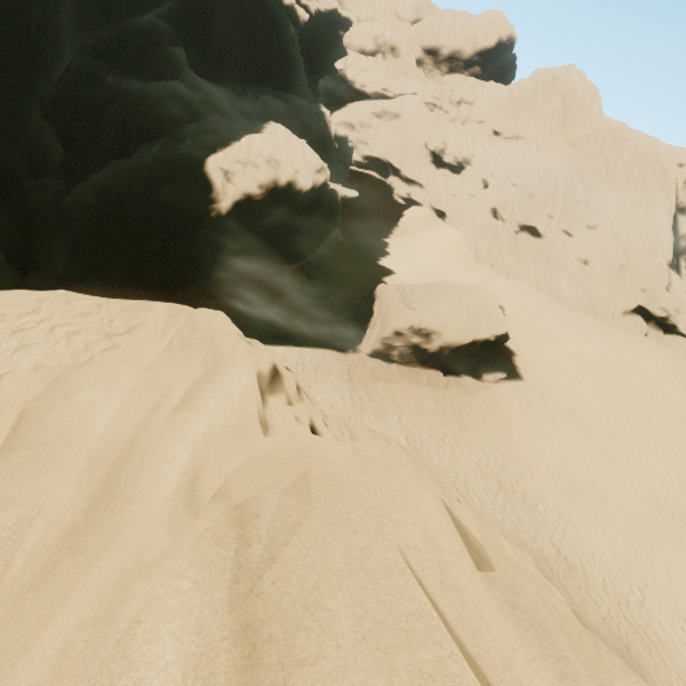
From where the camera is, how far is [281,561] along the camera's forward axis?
1.55 m

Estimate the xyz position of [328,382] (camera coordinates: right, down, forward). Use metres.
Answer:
(-0.95, 2.30, 24.65)

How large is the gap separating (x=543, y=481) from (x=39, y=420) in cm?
2469

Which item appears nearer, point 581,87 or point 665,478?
point 665,478

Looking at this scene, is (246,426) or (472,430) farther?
(472,430)

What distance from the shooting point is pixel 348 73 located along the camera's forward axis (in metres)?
65.8

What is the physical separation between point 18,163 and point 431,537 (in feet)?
101

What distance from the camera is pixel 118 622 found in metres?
2.02

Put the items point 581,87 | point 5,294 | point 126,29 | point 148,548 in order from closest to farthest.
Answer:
point 148,548 → point 5,294 → point 126,29 → point 581,87

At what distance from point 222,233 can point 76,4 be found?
56.3 feet

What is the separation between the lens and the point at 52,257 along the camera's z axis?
23.5m

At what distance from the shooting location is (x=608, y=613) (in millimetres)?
17885

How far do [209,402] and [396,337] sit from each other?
2396cm

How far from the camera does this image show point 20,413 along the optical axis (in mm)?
4889

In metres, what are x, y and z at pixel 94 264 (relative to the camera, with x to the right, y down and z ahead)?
(-15.18, -4.81, 24.38)

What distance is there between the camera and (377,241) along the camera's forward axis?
172 feet

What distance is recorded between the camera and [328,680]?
110 cm

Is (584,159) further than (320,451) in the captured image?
Yes

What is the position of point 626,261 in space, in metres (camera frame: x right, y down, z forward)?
(28.81, -8.38, 43.71)

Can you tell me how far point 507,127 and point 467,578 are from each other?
2678 inches

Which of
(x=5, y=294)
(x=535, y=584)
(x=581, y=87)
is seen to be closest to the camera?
(x=535, y=584)

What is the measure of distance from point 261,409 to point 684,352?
159 ft

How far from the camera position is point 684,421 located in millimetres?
29711
